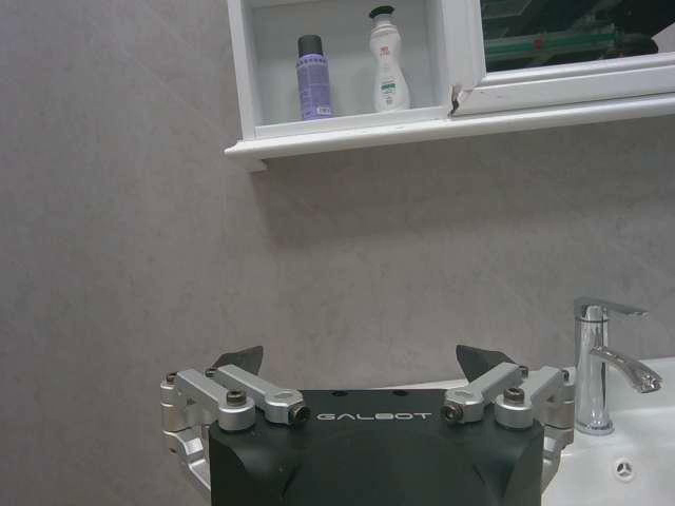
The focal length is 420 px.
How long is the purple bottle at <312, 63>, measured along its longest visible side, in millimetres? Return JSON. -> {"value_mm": 117}
